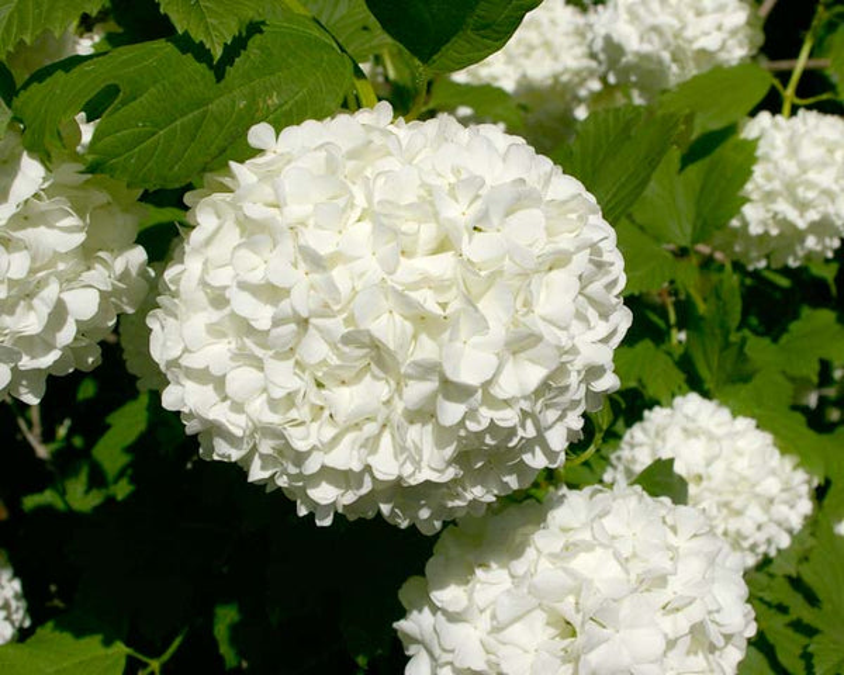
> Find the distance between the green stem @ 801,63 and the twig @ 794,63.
0.011 m
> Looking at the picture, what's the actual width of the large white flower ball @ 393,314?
0.081 m
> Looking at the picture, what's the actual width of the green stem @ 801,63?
0.003 m
